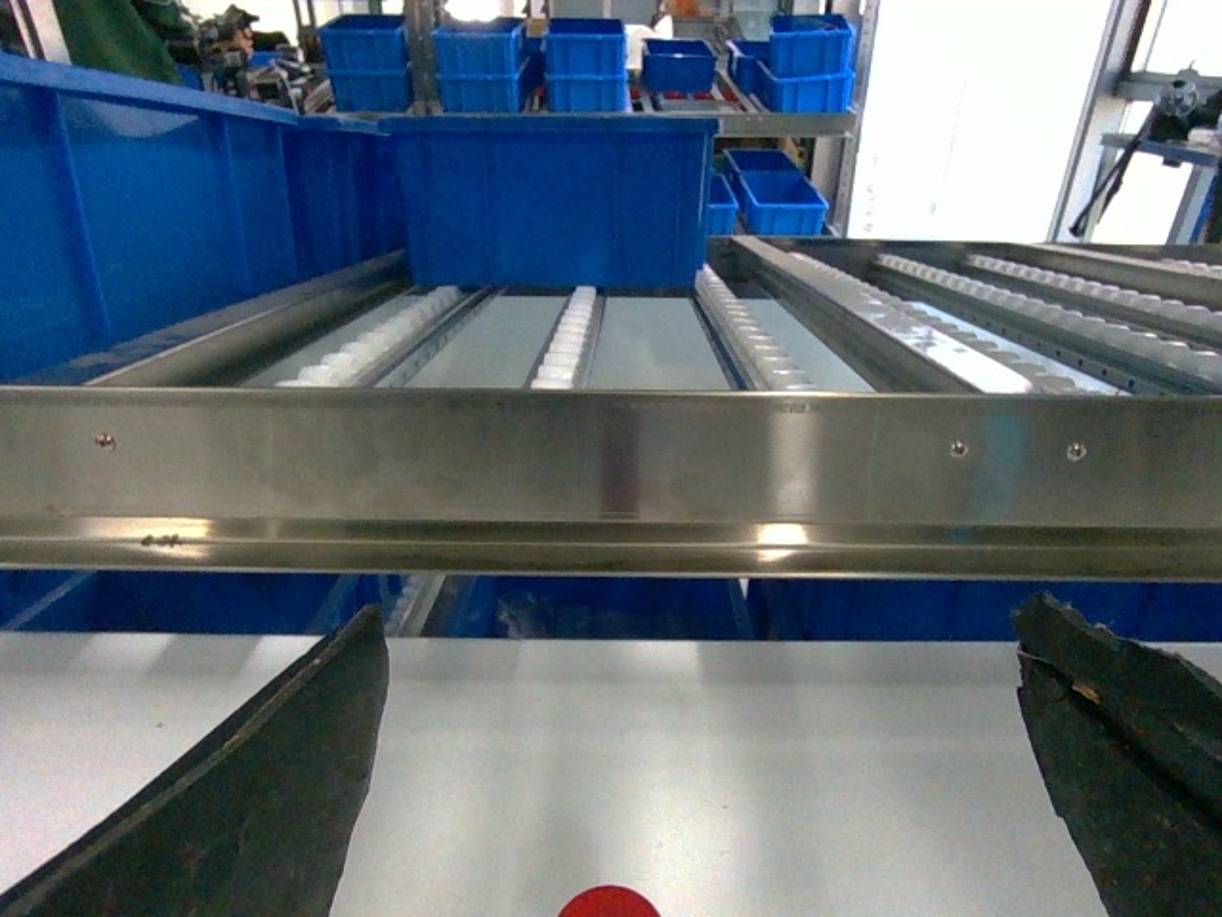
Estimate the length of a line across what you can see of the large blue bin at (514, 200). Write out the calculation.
Actual size ~ 31.3 cm
Opposite edges: (405, 200), (705, 200)
Apparent size = 705 - 405 = 300 px
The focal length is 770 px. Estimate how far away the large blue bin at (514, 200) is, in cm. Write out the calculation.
Distance from the camera = focal length * actual size / apparent size = 770 * 31.3 / 300 = 80.3 cm
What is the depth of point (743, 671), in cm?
44.2
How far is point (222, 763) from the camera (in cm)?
7.3
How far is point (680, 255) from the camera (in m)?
0.833
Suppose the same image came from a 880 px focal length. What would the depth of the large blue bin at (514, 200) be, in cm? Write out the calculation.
Distance from the camera = focal length * actual size / apparent size = 880 * 31.3 / 300 = 91.8 cm
